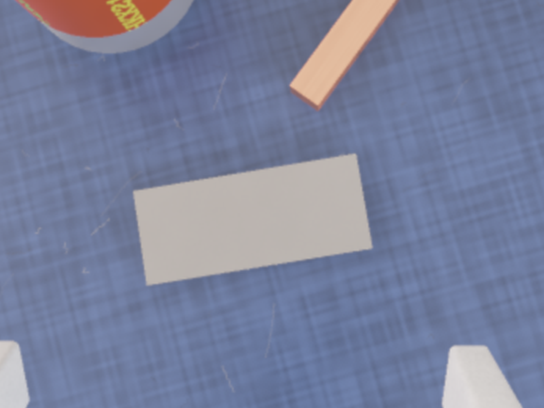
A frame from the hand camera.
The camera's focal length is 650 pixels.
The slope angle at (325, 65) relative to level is 0°.
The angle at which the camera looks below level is 83°.
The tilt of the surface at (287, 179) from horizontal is 0°.
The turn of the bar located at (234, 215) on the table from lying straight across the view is 9°.
